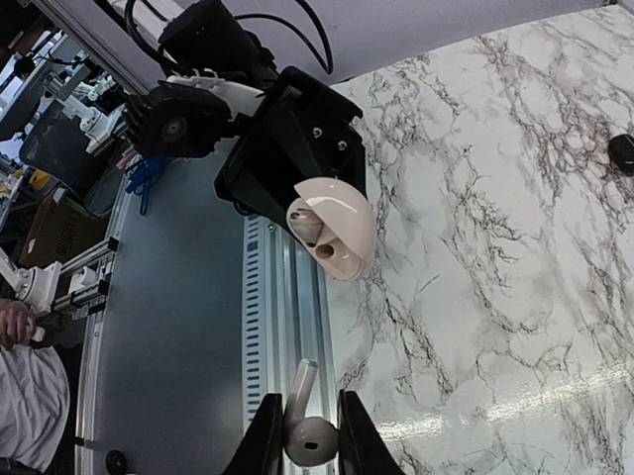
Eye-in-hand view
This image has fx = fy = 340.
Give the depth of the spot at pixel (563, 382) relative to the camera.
about 9 in
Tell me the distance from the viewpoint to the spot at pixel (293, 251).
about 18 in
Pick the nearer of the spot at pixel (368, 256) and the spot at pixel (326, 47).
the spot at pixel (368, 256)
